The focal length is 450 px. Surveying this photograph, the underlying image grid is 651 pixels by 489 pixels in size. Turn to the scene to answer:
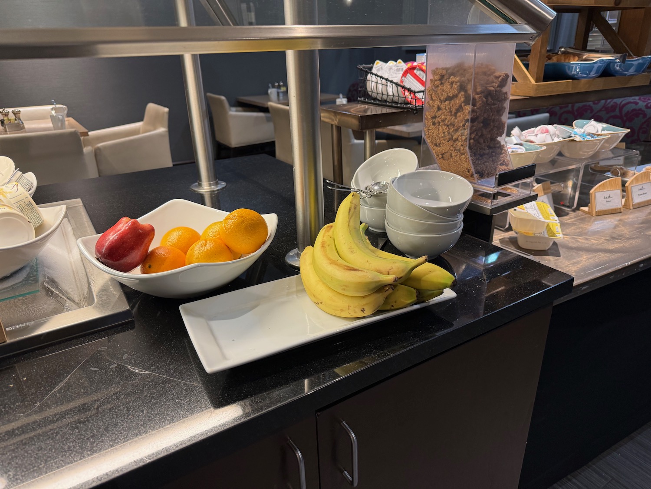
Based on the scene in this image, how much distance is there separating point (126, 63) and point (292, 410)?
13.9 feet

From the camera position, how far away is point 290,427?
0.50 m

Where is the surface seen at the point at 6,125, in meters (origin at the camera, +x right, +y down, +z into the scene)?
(-1.88, -0.70, 2.67)

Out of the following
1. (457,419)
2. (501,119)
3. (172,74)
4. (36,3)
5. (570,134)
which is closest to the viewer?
(36,3)

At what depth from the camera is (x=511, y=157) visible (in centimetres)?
109

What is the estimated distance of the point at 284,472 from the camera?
0.52m

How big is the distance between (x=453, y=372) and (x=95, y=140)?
3.45 metres

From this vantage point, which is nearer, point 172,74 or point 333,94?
point 172,74

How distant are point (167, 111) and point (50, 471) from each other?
124 inches

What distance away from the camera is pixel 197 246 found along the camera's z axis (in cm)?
59

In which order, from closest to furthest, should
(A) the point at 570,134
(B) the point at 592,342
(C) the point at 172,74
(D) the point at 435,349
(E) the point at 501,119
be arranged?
1. (D) the point at 435,349
2. (E) the point at 501,119
3. (B) the point at 592,342
4. (A) the point at 570,134
5. (C) the point at 172,74

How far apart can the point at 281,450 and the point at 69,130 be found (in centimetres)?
237

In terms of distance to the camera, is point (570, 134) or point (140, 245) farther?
point (570, 134)

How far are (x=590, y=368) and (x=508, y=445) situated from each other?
1.32ft

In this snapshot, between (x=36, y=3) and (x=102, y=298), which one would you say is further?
(x=102, y=298)

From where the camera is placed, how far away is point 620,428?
1258 millimetres

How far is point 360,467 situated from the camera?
22.8 inches

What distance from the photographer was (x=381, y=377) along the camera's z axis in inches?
20.6

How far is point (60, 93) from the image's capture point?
3.77m

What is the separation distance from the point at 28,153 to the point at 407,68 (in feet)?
6.45

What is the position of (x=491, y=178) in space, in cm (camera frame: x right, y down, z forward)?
(31, -12, 86)

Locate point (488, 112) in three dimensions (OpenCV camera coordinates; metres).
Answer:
(0.30, -0.24, 0.83)

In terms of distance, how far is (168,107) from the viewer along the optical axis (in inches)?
169
